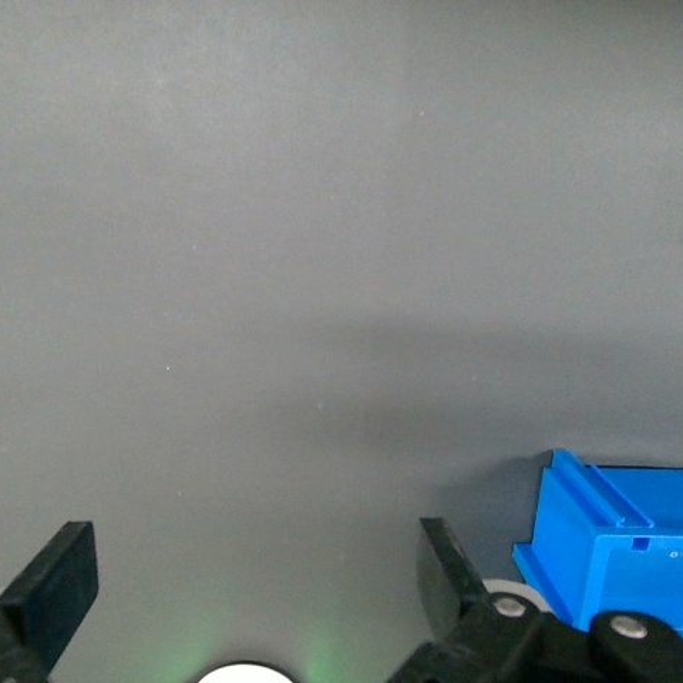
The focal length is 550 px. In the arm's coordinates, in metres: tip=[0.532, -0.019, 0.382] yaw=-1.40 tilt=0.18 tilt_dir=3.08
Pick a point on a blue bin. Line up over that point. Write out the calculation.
Blue bin: pixel (641, 539)
Spot straight below the gripper: (298, 307)
Gap right in the image ≈ 0.279 m
Gap up in the image ≈ -0.167 m
Image right, in the arm's axes = (cos(yaw), sin(yaw)) = (cos(-1.40), sin(-1.40)) = (0.170, -0.985)
Image up, in the arm's axes = (-sin(yaw), cos(yaw)) = (0.985, 0.170)
Move = gap right × image right + gap up × image up = 0.279 × (0.170, -0.985) + (-0.167) × (0.985, 0.170) = (-0.117, -0.303) m
Target = tip + move = (0.532, -0.019) + (-0.117, -0.303) = (0.415, -0.322) m
Length of the move = √((-0.117)² + (-0.303)²) = 0.325 m
Lined up before the move (within 0.02 m)? 0.325 ≥ 0.02, so no
